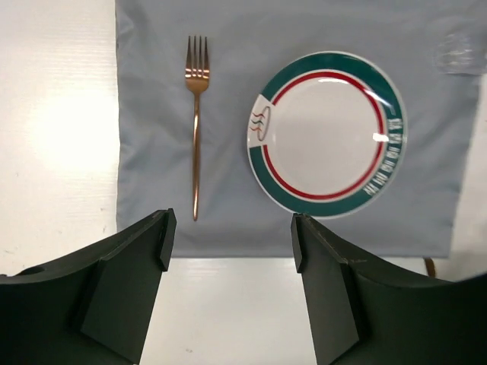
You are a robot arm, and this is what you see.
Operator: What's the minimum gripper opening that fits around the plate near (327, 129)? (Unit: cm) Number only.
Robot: 20
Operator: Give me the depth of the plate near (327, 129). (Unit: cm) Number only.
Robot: 37
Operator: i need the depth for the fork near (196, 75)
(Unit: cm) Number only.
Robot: 34
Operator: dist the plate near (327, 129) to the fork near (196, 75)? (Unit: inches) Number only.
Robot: 7
